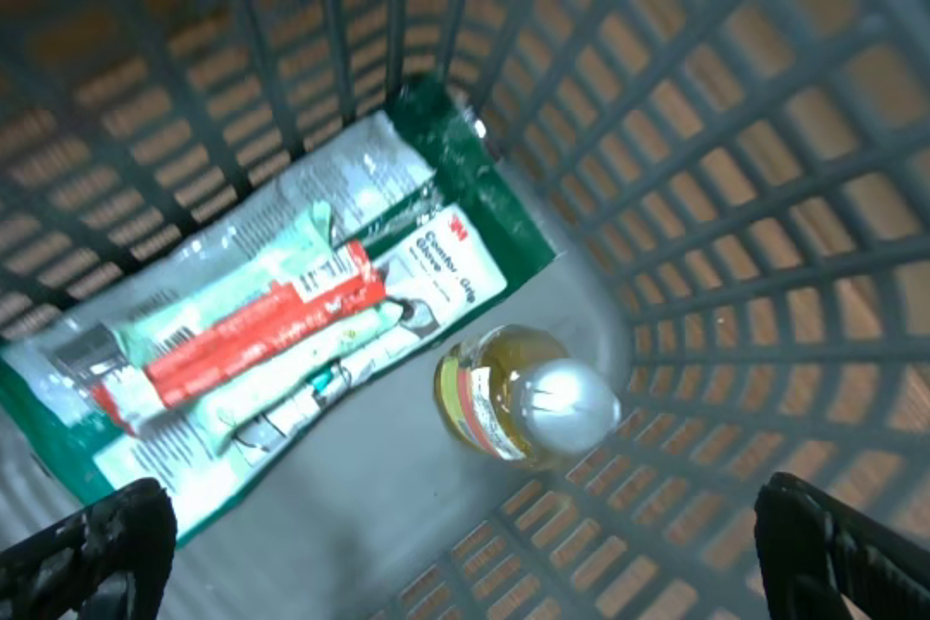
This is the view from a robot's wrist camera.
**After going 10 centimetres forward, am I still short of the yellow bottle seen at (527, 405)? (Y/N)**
N

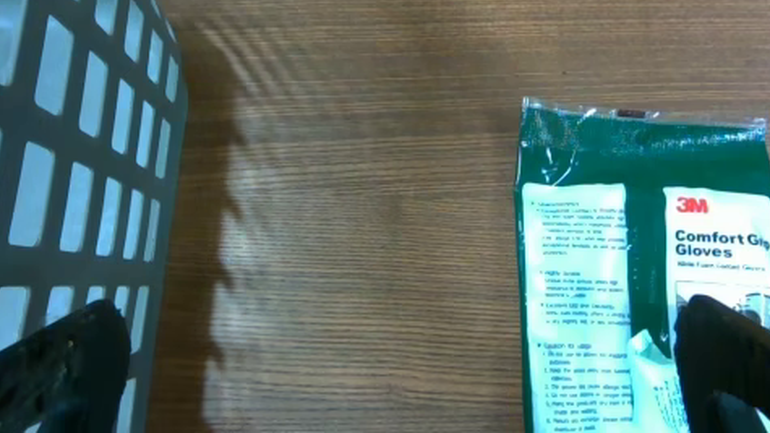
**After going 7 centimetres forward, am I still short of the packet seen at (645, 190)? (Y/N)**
Y

